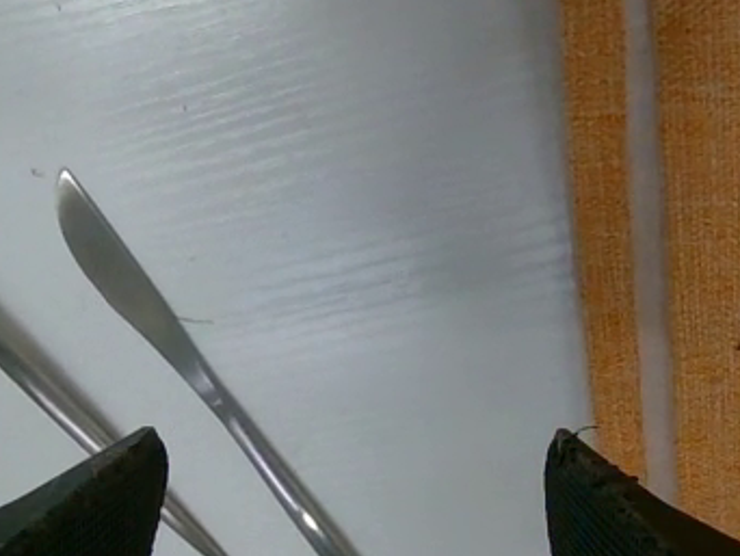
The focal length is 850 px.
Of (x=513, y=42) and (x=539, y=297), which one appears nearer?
(x=513, y=42)

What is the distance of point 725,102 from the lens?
0.192 metres

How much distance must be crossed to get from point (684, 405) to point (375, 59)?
123 millimetres

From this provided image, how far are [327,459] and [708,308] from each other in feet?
0.398

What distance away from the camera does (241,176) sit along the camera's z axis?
223 millimetres

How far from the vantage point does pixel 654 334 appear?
225 millimetres

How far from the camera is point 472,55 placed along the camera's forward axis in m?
0.204

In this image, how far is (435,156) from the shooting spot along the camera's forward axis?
21.6 cm

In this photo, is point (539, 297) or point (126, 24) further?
point (539, 297)

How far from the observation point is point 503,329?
238 mm

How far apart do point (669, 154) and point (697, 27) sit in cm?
2.9

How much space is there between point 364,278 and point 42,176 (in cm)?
8.9

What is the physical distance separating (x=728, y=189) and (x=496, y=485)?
116mm

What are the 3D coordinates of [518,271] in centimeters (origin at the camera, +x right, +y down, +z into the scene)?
(4.0, -0.1, 22.9)

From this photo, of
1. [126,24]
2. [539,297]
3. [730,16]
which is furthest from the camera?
[539,297]

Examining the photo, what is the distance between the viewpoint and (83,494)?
112 mm

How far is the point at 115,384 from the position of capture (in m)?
0.256

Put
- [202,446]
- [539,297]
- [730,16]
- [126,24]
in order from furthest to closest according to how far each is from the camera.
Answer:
[202,446], [539,297], [126,24], [730,16]

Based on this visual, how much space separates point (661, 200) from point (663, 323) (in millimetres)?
35

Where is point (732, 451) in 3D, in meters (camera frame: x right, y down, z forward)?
(0.102, 0.049, 0.234)

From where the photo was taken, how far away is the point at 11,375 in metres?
0.253

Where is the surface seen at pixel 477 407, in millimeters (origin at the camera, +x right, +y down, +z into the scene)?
(32, 39, 251)

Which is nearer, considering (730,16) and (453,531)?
(730,16)
